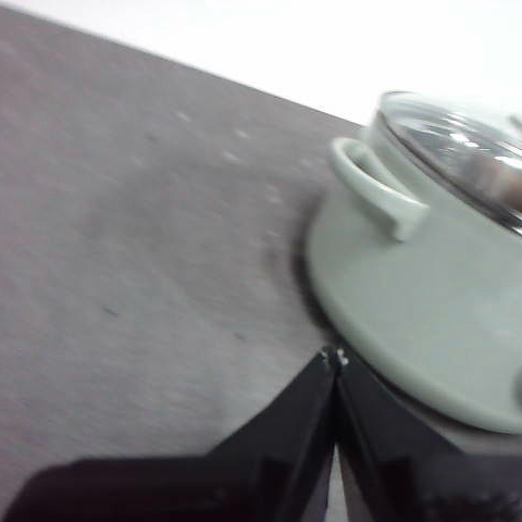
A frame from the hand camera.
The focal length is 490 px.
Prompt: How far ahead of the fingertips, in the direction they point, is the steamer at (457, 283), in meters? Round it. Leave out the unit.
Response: 0.12

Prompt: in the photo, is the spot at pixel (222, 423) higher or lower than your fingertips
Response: lower

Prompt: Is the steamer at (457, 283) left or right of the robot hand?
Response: right

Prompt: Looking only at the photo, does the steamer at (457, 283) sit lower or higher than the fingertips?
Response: higher

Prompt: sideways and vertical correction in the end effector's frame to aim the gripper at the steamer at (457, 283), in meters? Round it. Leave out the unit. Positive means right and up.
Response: [0.06, -0.03]

